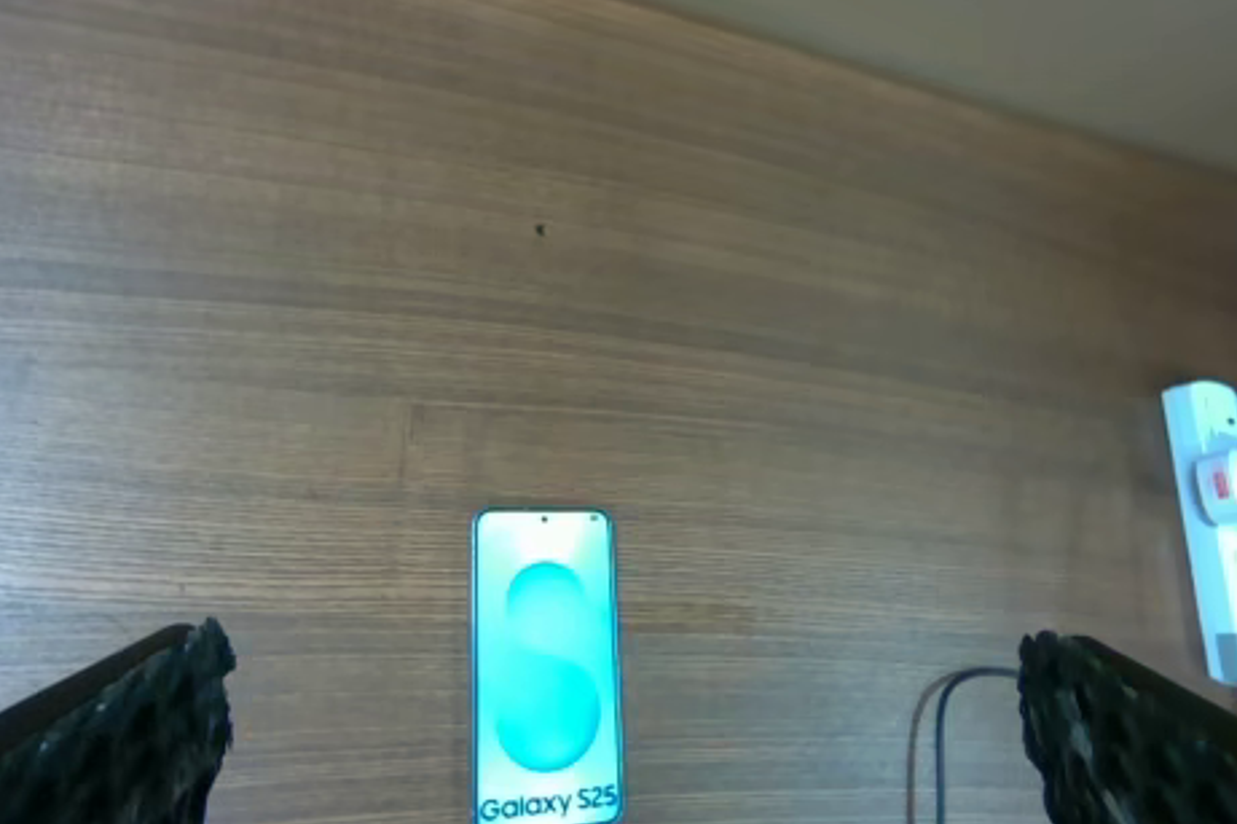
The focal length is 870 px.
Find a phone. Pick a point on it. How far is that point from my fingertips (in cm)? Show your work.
Where the fingertips would meet: pixel (631, 675), depth: about 9.5 cm
Phone: pixel (546, 624), depth: about 41.5 cm
Forward = object depth - fingertip depth = 41.5 - 9.5 = 32.0 cm
Right of the fingertips: about -4.4 cm
Down from the fingertips: about 8.9 cm
Distance = sqrt(forward^2 + right^2 + down^2) = sqrt(32.0^2 + (-4.4)^2 + 8.9^2) = 33.5 cm
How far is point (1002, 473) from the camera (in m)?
0.552
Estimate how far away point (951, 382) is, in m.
0.561
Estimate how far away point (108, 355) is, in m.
0.387
